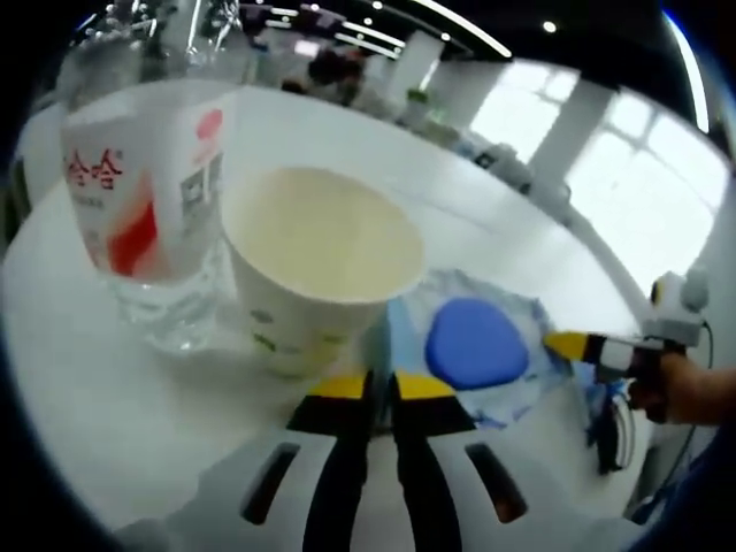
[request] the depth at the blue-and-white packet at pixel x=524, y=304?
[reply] ~21.6 centimetres
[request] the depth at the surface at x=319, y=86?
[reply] ~170.4 centimetres
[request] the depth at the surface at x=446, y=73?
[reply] ~430.5 centimetres
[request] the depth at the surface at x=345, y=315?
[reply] ~6.7 centimetres
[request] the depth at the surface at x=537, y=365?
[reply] ~17.6 centimetres
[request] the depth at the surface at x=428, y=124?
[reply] ~273.8 centimetres
